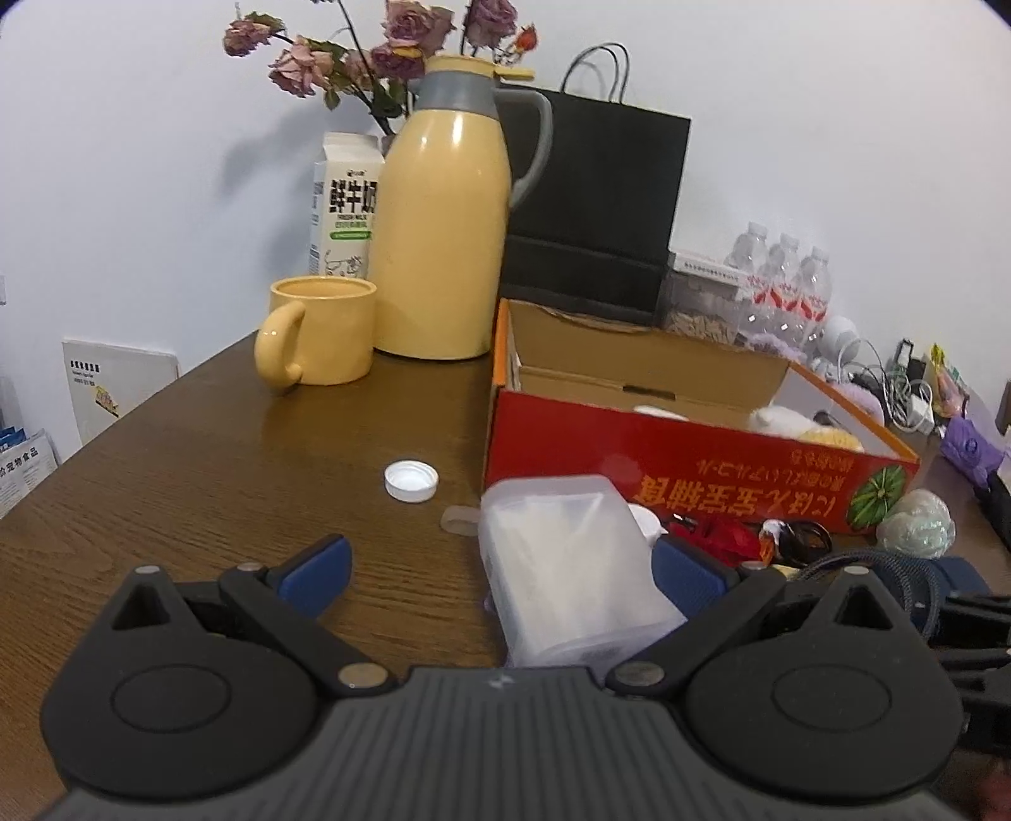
Input: With x growing to the right, is centre_x minus the matching mug's x greater than zero?
Output: Yes.
Input: To keep the matching mug in the shot while discarding one half, left or right, which half goes?
Output: Right.
Input: Nudging the milk carton at (x=345, y=178) so it sits further from the image's vertical centre line means moving it which way, right or left?
Output: Left.
